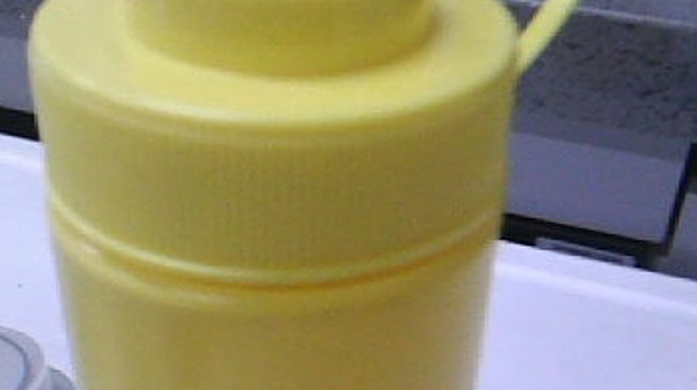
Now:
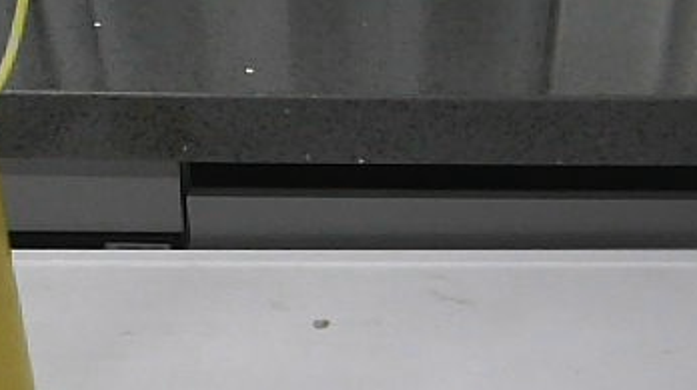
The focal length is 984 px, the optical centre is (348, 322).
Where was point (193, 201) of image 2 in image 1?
[694, 201]
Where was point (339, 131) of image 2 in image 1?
out of view
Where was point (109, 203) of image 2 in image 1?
[562, 179]
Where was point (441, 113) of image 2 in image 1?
out of view
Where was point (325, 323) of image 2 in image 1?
out of view
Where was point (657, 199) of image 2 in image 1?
out of view
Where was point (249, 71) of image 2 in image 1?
out of view
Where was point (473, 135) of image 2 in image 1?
out of view
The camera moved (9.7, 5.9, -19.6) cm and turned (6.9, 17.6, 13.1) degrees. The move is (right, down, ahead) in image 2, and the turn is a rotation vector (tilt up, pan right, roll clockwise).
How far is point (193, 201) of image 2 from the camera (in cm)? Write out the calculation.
Match in image 1: (694, 201)
Lens distortion: small
Corrected for the turn = (694, 201) rotated by (-6.9, -17.6, -13.1) degrees = (358, 286)
Parallax in x = 358 - 193 = 165 px
Pixels from centre = 358 - 348 = 10 px
Depth = (focal length · move right - pixels from centre · move ahead) / parallax = (984 · 9.7 - 10 · (-19.6)) / 165 = (9544.8 - (-196)) / 165 = 9740.8 / 165 = 59.0 cm
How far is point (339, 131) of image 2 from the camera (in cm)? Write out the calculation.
Match in image 1: out of view, so can't triangulate
Estimated depth ≈ 54.9 cm
